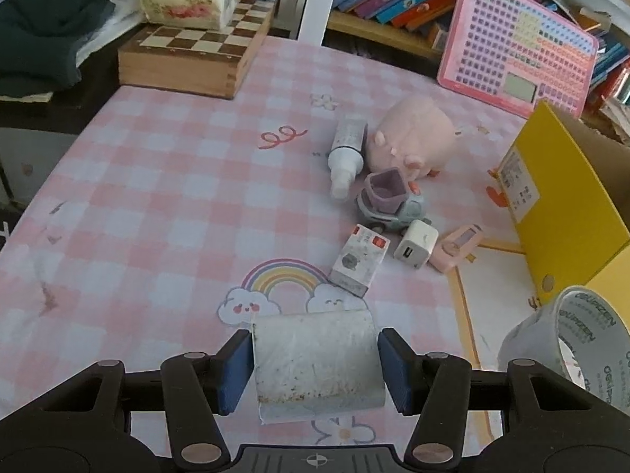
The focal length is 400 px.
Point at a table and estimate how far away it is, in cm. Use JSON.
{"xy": [149, 195], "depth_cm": 31.0}
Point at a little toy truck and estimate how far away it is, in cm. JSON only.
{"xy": [389, 205], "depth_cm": 32.2}
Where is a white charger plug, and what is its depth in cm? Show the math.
Pixel: (416, 242)
Edge pixels: (406, 263), (429, 224)
Size in the image = √((429 - 406)² + (263 - 224)²) = 45 px
Real size ≈ 3.8 cm
Depth = focal length × real size / size in the image = 400 × 3.8 / 45 = 33.8 cm
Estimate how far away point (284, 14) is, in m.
0.616
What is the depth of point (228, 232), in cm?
30.5
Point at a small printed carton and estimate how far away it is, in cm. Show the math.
Pixel: (360, 261)
Edge pixels: (340, 251), (376, 269)
Size in the image = √((376 - 340)² + (269 - 251)²) = 40 px
Real size ≈ 3.0 cm
Depth = focal length × real size / size in the image = 400 × 3.0 / 40 = 30.0 cm
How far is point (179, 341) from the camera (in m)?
0.237
